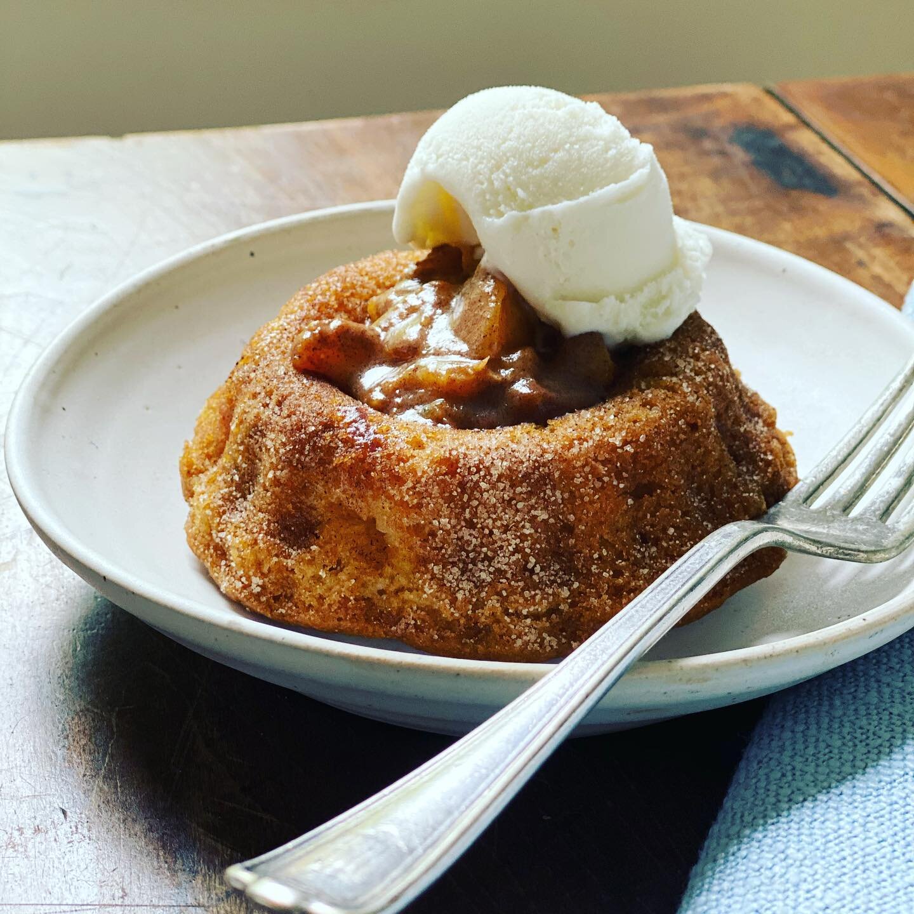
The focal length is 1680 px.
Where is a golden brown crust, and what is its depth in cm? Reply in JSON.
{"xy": [469, 494], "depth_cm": 27.6}
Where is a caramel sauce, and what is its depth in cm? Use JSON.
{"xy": [456, 352], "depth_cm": 29.1}
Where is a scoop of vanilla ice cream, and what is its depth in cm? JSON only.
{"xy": [556, 212], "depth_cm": 28.8}
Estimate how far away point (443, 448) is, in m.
0.28
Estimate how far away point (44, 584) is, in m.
0.30
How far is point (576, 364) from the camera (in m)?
0.29
